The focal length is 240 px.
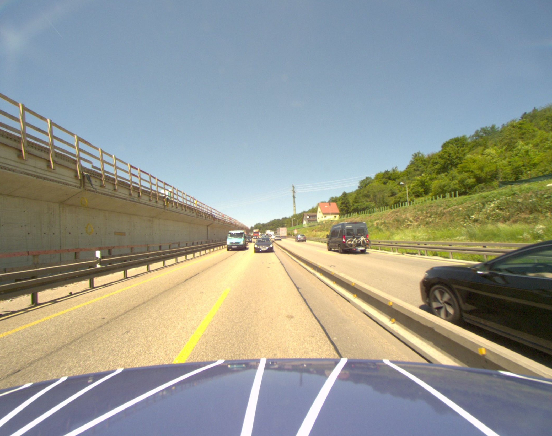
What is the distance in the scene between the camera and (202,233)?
119 ft

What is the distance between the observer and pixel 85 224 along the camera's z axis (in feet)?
40.7

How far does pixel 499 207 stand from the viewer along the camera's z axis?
26628 mm

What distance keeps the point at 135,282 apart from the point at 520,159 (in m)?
62.3

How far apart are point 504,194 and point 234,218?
53874 mm

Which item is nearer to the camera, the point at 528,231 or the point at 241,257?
the point at 241,257

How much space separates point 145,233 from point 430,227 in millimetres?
33098

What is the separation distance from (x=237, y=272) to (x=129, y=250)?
10.2 meters

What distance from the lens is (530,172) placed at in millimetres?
43606

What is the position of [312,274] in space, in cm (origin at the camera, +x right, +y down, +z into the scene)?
(139, 223, 925)

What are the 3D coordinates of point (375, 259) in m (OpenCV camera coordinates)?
(6.22, 2.68, 15.28)

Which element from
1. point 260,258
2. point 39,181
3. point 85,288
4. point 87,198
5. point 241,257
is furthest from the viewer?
point 241,257

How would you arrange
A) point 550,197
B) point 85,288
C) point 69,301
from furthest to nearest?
point 550,197, point 85,288, point 69,301

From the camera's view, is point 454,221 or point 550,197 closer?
point 550,197

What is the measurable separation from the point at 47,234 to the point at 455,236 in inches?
1282

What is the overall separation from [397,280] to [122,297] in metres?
8.92

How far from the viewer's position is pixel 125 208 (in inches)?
595

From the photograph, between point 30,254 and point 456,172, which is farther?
point 456,172

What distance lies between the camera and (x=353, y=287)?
5255 mm

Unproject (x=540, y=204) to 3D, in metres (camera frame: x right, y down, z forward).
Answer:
(23.71, -1.03, 23.00)

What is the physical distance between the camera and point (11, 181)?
801 centimetres

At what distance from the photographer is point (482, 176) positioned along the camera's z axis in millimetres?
47916

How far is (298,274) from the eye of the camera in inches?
390
